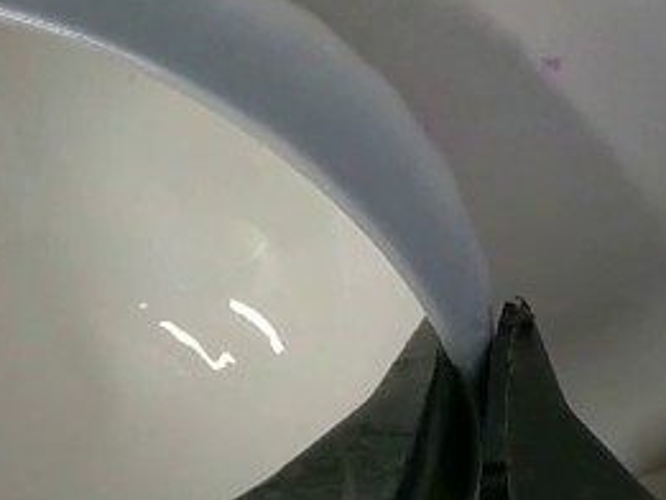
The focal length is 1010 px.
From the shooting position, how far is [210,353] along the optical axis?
19.2 cm

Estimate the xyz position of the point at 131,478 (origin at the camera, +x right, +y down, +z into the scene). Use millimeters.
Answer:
(-35, 41, 192)

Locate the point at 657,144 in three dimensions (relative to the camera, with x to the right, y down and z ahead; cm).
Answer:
(5.5, -1.8, 16.6)

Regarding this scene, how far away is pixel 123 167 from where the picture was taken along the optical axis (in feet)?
0.586

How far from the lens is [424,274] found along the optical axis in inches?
4.55

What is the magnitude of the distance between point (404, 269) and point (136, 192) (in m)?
0.081

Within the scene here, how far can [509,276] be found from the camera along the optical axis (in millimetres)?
194

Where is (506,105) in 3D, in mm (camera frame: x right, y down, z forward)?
(30, -25, 171)

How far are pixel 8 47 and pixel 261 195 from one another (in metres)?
0.046

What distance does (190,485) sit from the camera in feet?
0.629

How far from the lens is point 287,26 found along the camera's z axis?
4.72 inches

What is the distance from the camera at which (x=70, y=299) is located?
0.189 metres

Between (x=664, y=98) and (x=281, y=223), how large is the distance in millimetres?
69

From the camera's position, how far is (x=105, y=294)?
0.190 metres

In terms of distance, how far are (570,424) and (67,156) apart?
0.357 feet

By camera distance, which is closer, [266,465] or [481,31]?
[481,31]

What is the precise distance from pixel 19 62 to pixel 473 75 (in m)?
0.071

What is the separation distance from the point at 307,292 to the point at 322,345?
0.010 metres

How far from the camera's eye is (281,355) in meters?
0.188
